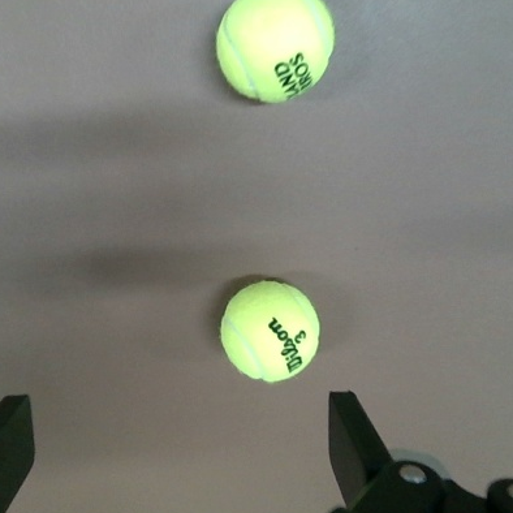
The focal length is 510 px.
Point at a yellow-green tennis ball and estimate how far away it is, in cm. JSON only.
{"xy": [276, 35], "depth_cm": 27.1}
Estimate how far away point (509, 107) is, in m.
0.336
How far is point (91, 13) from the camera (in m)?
0.325
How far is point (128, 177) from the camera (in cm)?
35.5
